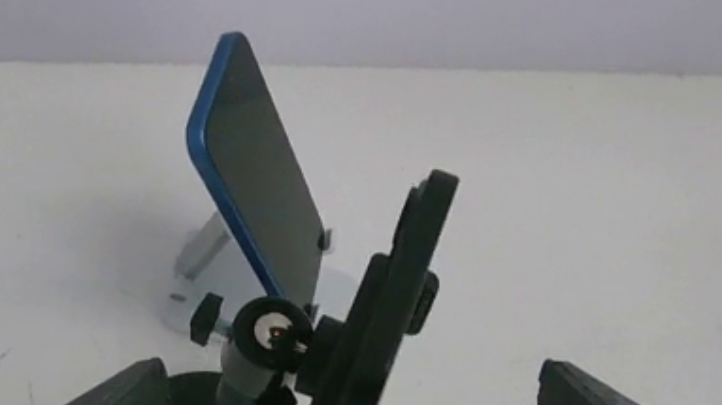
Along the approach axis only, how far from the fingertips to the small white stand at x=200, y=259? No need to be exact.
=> 0.19 m.
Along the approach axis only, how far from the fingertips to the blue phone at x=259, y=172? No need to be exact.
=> 0.16 m.
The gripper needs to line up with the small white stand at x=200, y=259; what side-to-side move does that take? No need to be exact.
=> Left 0.09 m.
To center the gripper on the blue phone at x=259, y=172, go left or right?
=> Left.
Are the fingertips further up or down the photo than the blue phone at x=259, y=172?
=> Down.
